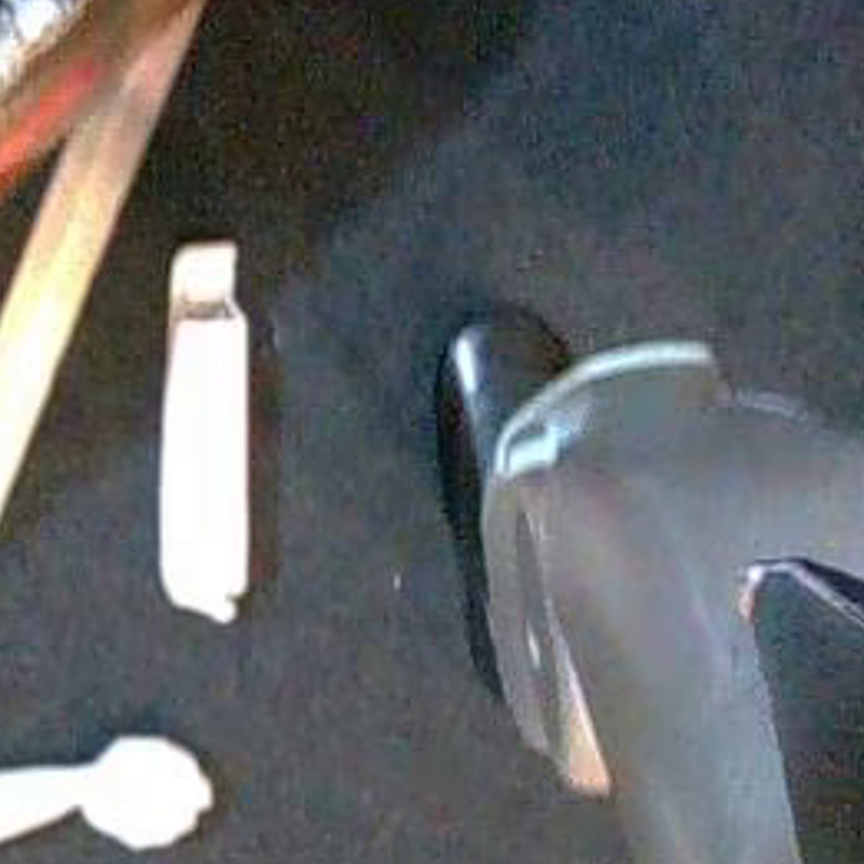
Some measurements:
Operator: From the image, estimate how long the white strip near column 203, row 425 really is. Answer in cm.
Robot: about 17.5 centimetres
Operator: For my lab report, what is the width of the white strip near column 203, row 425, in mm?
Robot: about 43 millimetres
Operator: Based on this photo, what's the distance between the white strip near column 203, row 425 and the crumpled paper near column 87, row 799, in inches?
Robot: about 7.7 inches
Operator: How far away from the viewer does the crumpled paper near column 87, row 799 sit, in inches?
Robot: about 25.7 inches
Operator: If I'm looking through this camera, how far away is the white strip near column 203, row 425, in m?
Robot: about 0.616 metres
